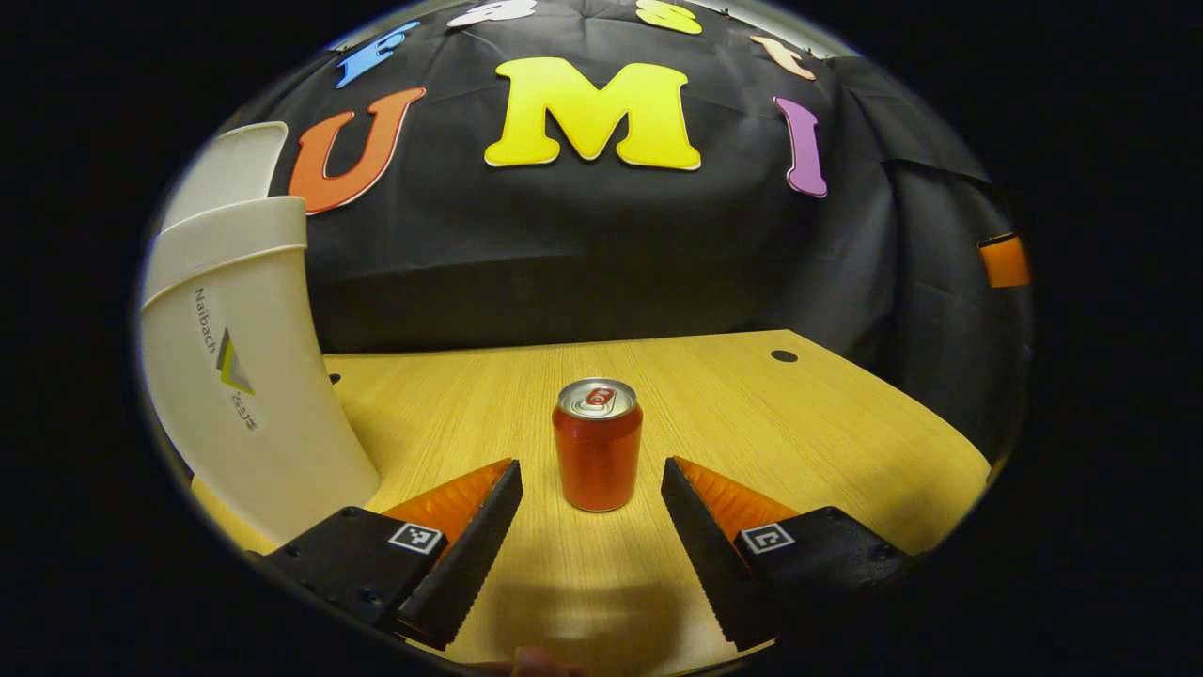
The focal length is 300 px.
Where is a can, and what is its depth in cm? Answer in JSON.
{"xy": [598, 446], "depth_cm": 17.0}
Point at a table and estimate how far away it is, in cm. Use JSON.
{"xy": [807, 424], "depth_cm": 29.8}
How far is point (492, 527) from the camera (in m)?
0.094
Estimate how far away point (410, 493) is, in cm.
19.9
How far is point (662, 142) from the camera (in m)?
0.370
